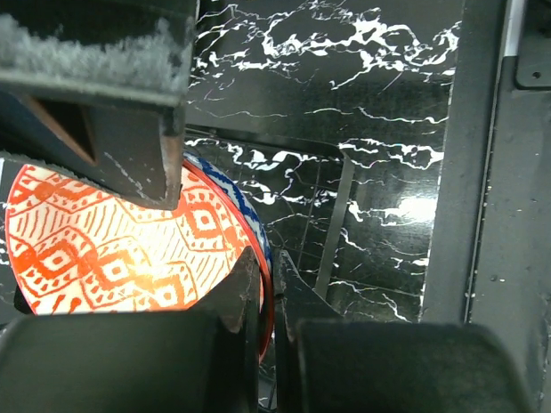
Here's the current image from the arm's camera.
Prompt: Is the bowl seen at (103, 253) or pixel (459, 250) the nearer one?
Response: bowl seen at (103, 253)

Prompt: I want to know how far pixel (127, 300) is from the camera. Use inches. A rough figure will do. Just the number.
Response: 7

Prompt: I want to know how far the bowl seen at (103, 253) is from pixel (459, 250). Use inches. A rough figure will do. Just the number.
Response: 12

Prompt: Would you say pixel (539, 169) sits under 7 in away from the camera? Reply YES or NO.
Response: NO.

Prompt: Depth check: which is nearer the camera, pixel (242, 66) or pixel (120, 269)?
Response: pixel (120, 269)

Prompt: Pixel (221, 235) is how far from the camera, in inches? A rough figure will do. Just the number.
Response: 6

